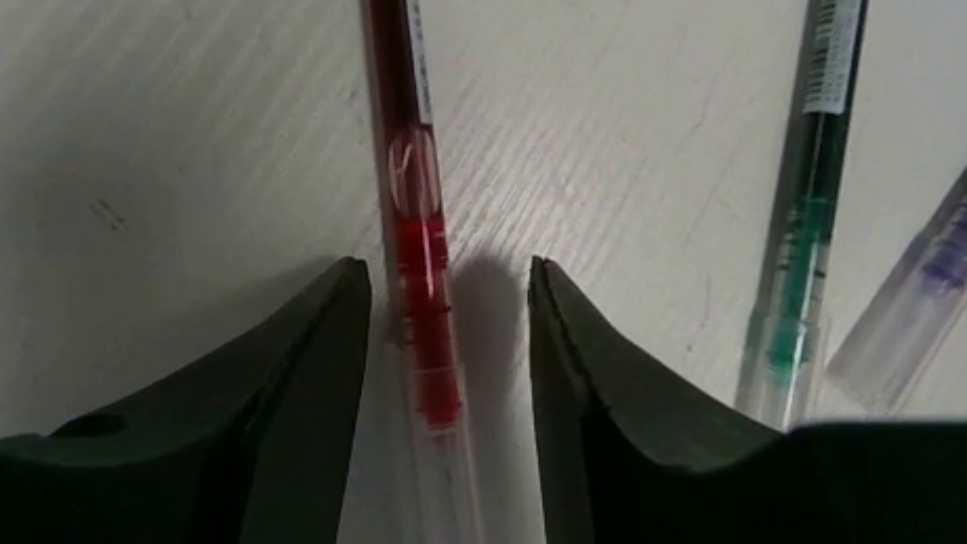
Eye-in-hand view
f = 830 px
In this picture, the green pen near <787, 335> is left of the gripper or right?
right
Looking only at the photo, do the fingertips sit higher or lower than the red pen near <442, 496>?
higher
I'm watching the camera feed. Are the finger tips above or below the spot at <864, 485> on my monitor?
above
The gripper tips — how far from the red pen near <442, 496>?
4.2 cm
